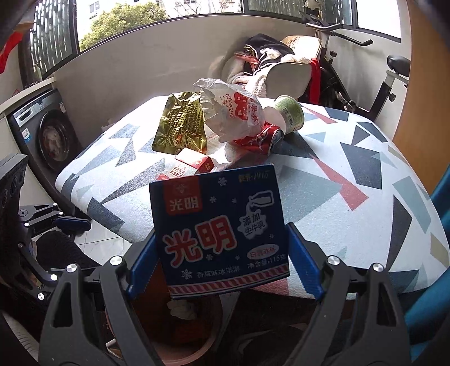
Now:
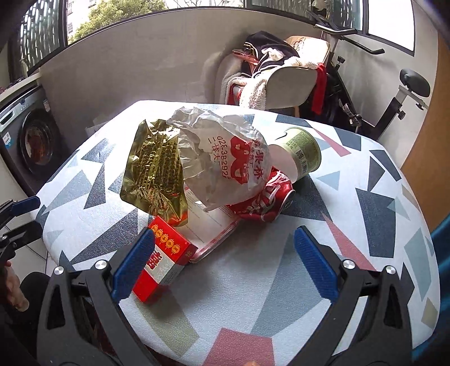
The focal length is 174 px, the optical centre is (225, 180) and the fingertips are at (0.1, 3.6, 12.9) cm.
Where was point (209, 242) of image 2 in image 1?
[222, 163]
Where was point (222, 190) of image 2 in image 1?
[230, 125]
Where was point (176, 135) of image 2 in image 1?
[197, 98]
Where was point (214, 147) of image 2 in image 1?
[223, 102]
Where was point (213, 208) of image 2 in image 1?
[224, 139]
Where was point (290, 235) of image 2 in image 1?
[284, 166]
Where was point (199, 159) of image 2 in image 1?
[214, 108]
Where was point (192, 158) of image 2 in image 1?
[210, 108]
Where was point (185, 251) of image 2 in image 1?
[205, 162]
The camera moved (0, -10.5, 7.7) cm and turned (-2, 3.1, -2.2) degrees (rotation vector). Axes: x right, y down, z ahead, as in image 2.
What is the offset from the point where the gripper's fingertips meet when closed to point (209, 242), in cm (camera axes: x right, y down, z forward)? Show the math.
In image 1: (222, 163)
Lens distortion: small
Without the rotation = (222, 163) rotated by (2, -3.1, 2.2) degrees = (213, 157)
Parallax in y = 157 - 242 = -85 px
Pixels from centre = 157 - 180 = -23 px
Depth = (focal length × move down - pixels from centre × move ahead) / parallax = (174 × (-10.5) - (-23) × 7.7) / (-85) = (-1827 - (-177.1)) / (-85) = -1649.9 / (-85) = 19.4 cm
Right of the camera ≈ -1.9 cm
Down from the camera ≈ 7.3 cm
From the fingertips = (right, down, depth) - fingertips = (-1.9, 7.3, 19.4) - (0.1, 3.6, 12.9) = (-2.0, 3.7, 6.5) cm
Between the fingers? no
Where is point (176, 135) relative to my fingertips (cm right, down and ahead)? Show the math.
In image 1: (197, 98)
Lens distortion: too large to triangulate
Estimated depth ≈ 20.4 cm
Right of the camera ≈ -6.0 cm
Down from the camera ≈ -5.6 cm
From the fingertips = (right, down, depth) - fingertips = (-6.0, -5.6, 20.4) - (0.1, 3.6, 12.9) = (-6.1, -9.2, 7.5) cm
Between the fingers? no
